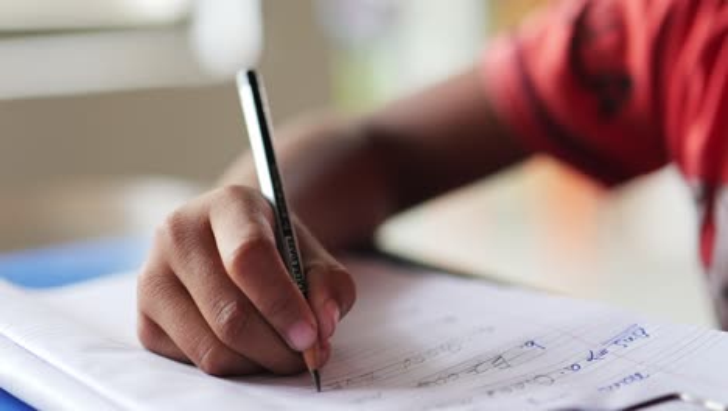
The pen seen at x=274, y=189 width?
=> 0.8 cm.
